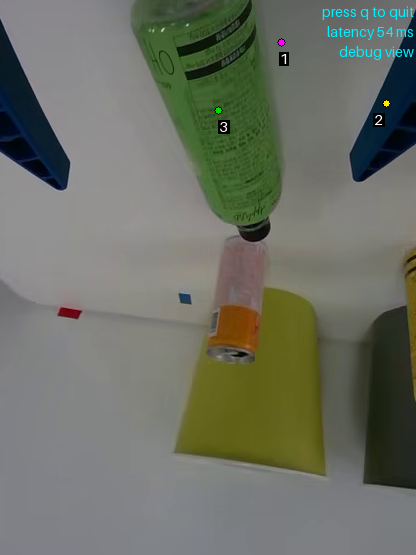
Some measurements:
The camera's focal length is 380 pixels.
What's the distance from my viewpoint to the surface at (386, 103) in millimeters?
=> 114 millimeters.
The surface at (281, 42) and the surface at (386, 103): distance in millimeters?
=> 161 millimeters.
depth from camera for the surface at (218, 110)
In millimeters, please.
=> 220 millimeters.
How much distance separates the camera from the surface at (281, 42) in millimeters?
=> 243 millimeters.
